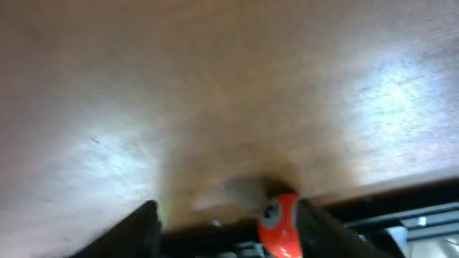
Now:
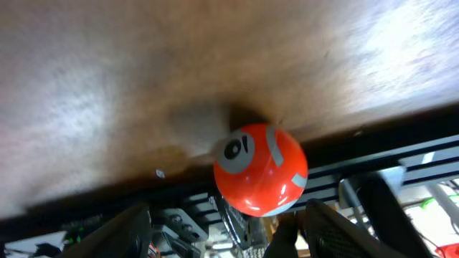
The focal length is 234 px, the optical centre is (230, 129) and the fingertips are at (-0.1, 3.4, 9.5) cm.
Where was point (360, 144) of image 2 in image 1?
[370, 208]
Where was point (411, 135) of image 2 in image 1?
[406, 203]
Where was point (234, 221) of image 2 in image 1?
out of view
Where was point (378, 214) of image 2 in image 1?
out of view
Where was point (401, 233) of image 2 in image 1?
out of view
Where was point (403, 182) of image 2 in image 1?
[406, 239]
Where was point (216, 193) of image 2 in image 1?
[258, 241]
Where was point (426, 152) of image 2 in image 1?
[419, 216]
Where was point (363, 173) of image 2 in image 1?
[375, 230]
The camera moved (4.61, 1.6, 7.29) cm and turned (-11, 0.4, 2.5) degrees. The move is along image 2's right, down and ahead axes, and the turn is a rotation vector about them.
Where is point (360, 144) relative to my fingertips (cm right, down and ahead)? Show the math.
Match in image 1: (370, 208)
Lens distortion: small, but the point shifts too little to triangulate reliably
Depth by eye ≈ 17.1 cm
Right of the camera = (x - centre x) * depth / focal length = (360 - 230) * 17.1 / 234 = 9.5 cm
Down from the camera = (y - centre y) * depth / focal length = (144 - 129) * 17.1 / 234 = 1.1 cm
From the fingertips = (right, down, depth) - fingertips = (9.5, 1.1, 17.1) - (-0.1, 3.4, 9.5) = (9.6, -2.3, 7.6) cm
Between the fingers? no
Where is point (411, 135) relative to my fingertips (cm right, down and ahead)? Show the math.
Match in image 1: (406, 203)
Lens distortion: small, but the point shifts too little to triangulate reliably
Depth by eye ≈ 16.3 cm
Right of the camera ≈ 12.8 cm
Down from the camera ≈ 0.4 cm
From the fingertips = (right, down, depth) - fingertips = (12.8, 0.4, 16.3) - (-0.1, 3.4, 9.5) = (12.9, -3.0, 6.8) cm
Between the fingers? no
